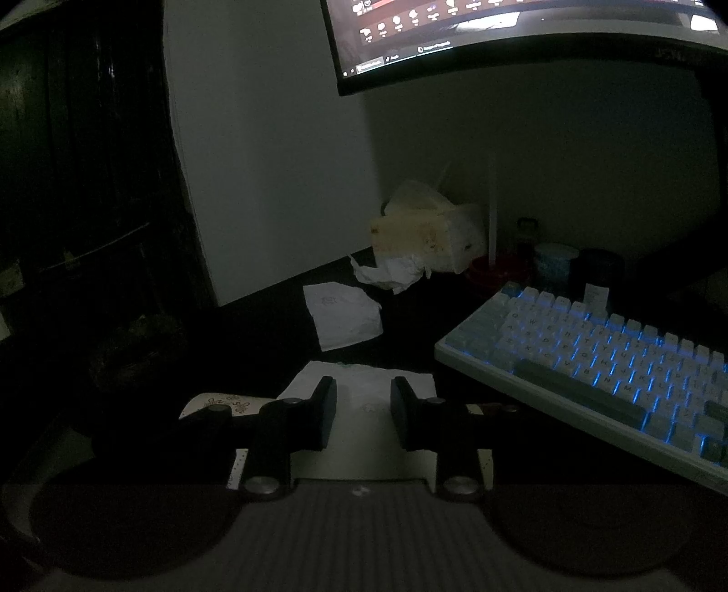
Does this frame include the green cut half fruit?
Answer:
No.
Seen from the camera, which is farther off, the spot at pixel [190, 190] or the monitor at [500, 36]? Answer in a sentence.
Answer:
The spot at pixel [190, 190] lies farther out.
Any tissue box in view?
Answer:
Yes.
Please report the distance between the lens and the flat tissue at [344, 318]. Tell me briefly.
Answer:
0.35 metres from the camera.
